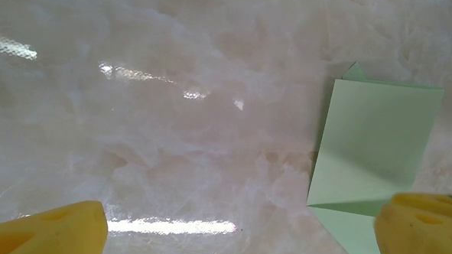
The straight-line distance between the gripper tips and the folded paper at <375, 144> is 14.7 centimetres.
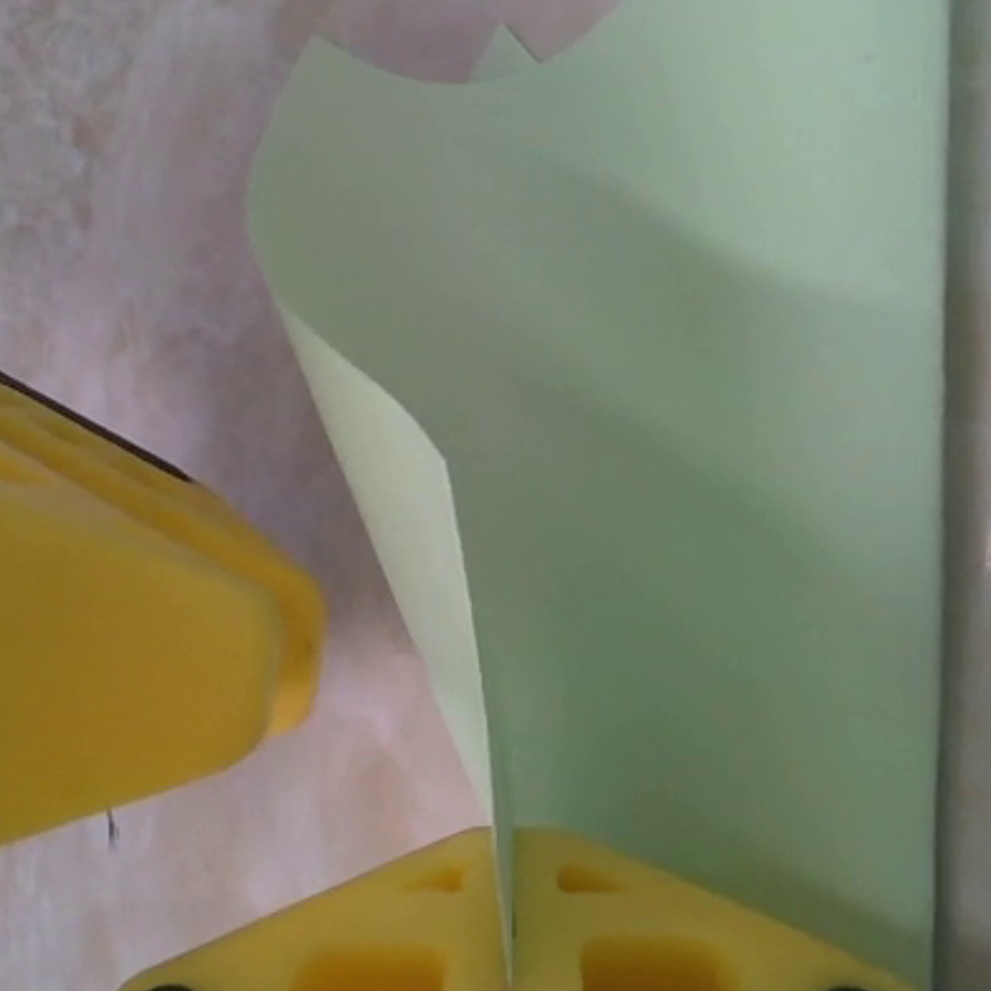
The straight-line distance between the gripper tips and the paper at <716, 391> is 5.0 centimetres.
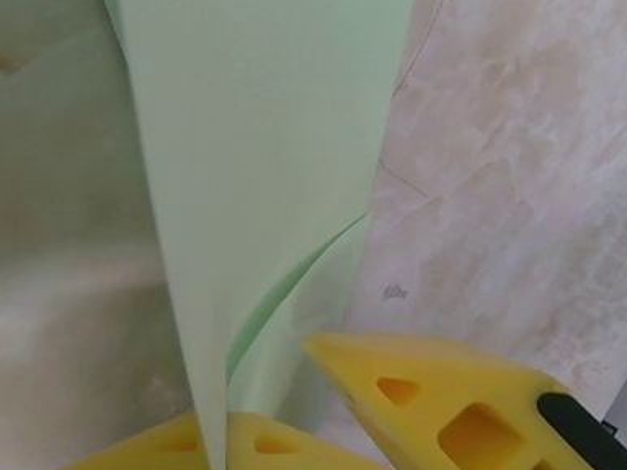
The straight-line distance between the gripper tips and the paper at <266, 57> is 6.8 centimetres.
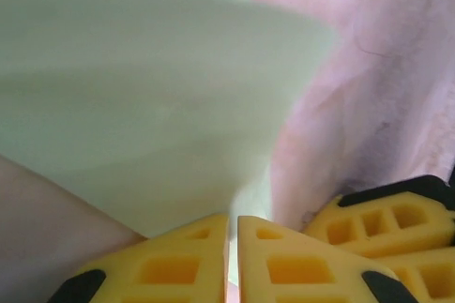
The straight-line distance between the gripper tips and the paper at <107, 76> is 5.5 centimetres.
